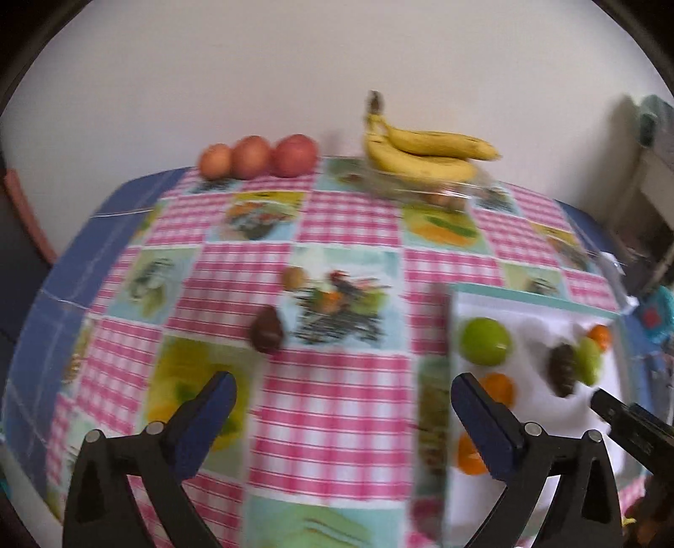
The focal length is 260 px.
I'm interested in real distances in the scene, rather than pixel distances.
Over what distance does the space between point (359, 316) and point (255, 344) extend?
3.86 inches

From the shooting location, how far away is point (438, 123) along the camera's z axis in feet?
1.195

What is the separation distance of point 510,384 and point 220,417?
0.200m

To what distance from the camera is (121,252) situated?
0.985 ft

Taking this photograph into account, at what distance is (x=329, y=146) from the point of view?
431 millimetres

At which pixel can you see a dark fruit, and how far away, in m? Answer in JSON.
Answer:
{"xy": [266, 335], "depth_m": 0.199}

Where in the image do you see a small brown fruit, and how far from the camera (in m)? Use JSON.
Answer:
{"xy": [294, 277], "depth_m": 0.243}

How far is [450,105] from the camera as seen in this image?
1.087 ft

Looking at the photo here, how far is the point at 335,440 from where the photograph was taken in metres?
0.175

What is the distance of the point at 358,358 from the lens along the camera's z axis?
0.215m

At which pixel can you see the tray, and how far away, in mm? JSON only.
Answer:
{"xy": [544, 312], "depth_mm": 230}

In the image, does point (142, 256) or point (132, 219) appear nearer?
point (142, 256)

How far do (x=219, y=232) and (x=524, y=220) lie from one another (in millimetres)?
481

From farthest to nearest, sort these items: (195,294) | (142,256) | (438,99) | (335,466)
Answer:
(438,99)
(142,256)
(195,294)
(335,466)

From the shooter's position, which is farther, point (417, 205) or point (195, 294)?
point (417, 205)

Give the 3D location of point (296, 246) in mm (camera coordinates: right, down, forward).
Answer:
(-51, -56, 288)

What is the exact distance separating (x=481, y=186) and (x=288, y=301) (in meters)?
0.285

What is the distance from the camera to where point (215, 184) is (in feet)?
1.291

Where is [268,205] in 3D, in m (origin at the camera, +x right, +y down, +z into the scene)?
(-0.102, -0.127, 0.336)

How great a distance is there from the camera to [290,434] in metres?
0.177
